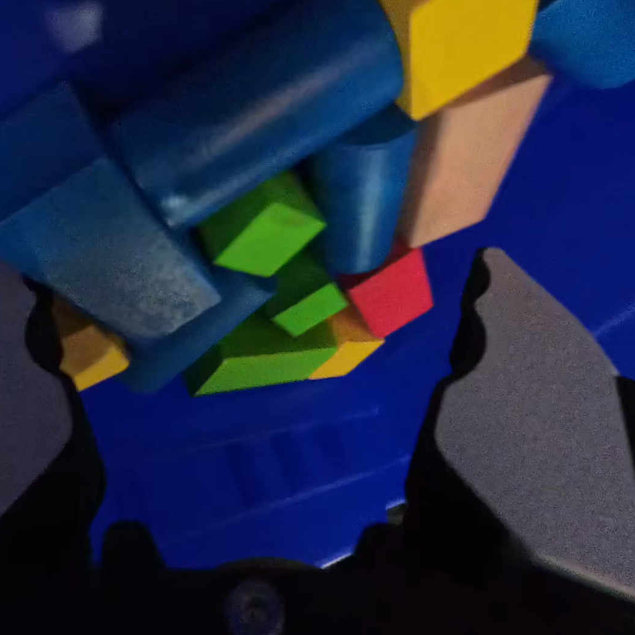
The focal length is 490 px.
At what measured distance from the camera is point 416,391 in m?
0.25

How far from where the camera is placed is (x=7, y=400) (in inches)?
2.86

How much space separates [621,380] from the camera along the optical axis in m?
0.09

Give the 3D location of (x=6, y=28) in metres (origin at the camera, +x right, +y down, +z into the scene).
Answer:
(-0.059, -0.055, 0.080)

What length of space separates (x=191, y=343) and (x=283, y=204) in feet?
0.17

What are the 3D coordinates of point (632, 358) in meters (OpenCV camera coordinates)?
(0.108, 0.012, 0.189)

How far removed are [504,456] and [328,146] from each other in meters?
0.07

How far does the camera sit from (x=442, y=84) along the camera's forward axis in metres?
0.10

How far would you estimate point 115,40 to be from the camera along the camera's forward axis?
9.2 cm

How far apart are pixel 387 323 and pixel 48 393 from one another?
6.10 inches

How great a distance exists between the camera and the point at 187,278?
110 millimetres

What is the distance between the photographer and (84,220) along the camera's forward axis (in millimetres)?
88

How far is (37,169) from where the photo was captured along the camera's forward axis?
0.272 feet

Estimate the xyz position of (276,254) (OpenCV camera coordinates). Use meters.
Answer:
(-0.012, -0.018, 0.129)

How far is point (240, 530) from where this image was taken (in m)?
0.19
